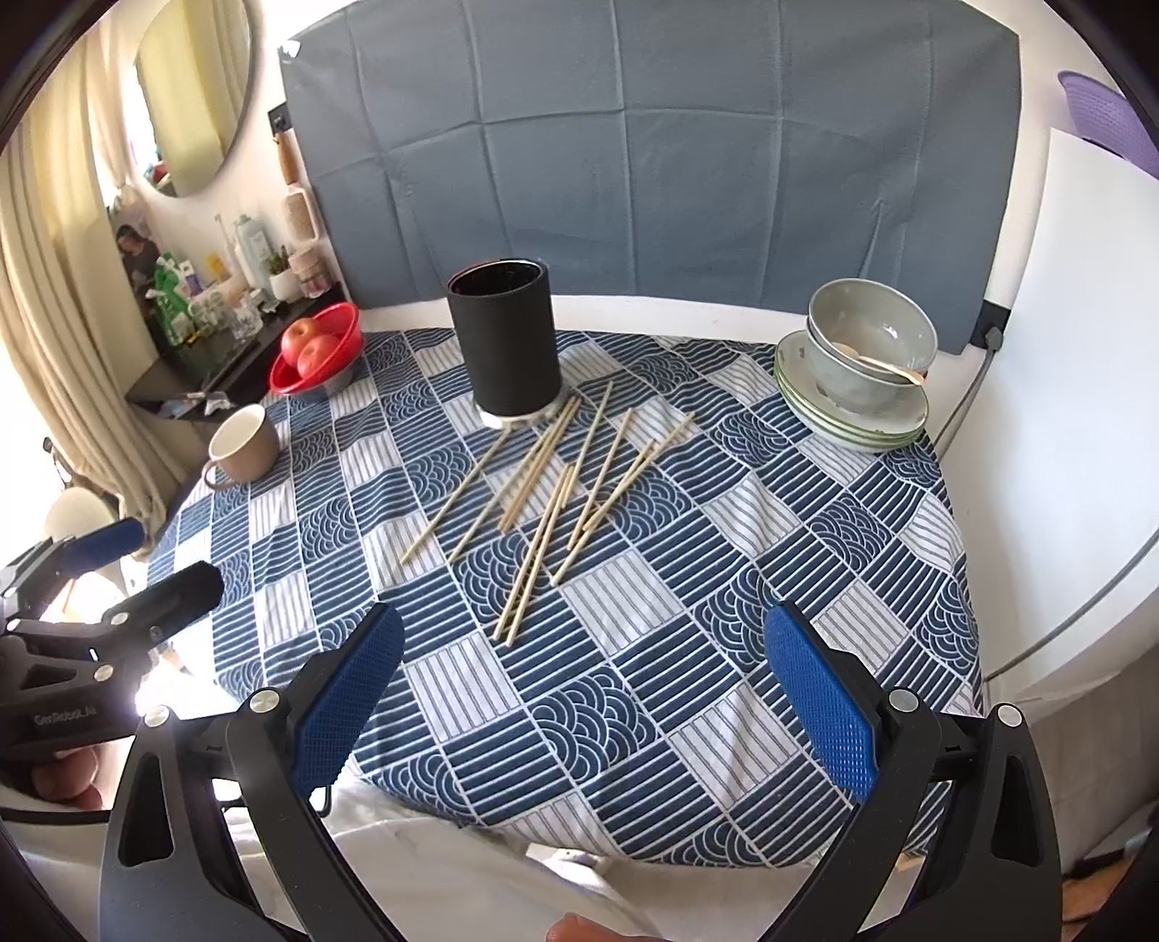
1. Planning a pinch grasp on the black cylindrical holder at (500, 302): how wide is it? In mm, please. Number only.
100
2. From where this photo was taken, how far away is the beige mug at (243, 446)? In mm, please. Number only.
442
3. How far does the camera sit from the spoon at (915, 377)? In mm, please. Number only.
314
